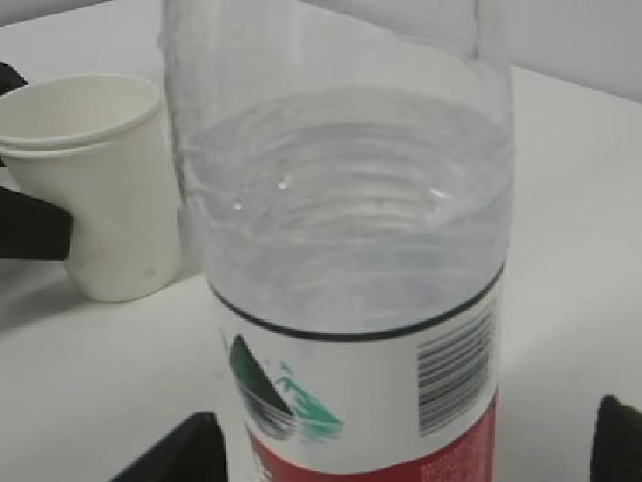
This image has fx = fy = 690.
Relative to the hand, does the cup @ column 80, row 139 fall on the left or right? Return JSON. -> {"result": "left"}
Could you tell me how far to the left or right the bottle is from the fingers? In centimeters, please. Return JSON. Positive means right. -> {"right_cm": -0.8}
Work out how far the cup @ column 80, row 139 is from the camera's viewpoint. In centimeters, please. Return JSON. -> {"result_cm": 28.2}
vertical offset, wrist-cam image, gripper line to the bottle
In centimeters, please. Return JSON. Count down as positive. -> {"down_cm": -4.3}
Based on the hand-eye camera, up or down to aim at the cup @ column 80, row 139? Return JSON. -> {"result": "up"}
